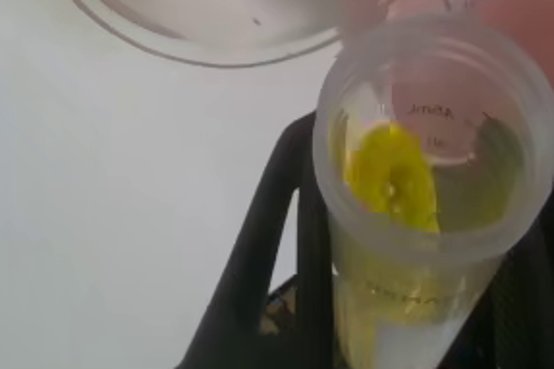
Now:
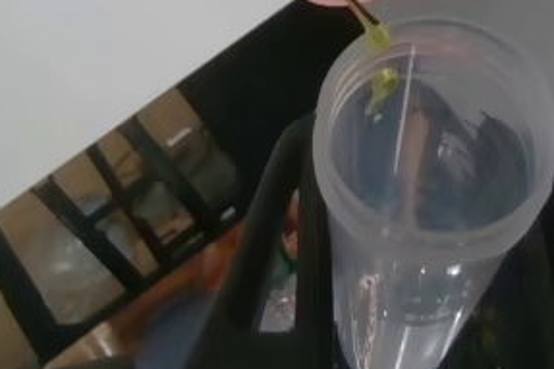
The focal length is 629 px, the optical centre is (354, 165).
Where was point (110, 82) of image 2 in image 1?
hidden
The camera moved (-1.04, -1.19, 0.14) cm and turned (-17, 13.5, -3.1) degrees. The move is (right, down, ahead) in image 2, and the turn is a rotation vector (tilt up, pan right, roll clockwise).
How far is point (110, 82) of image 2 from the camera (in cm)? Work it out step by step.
Same point in image 1: hidden, so can't triangulate
Depth by eye ≈ 31.8 cm
